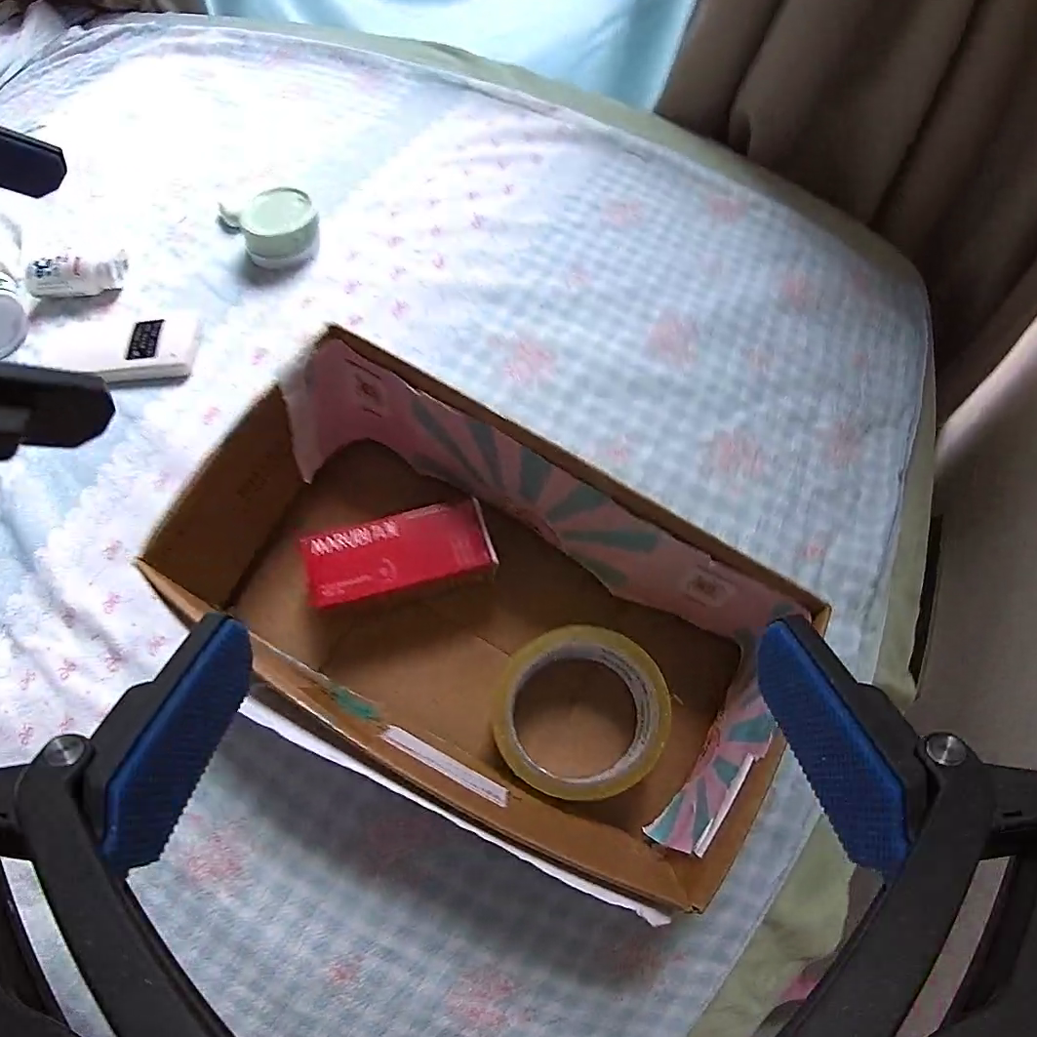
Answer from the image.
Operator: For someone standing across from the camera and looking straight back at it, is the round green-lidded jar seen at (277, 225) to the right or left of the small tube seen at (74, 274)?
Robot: left
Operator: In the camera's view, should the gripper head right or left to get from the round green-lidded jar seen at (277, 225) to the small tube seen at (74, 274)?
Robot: left
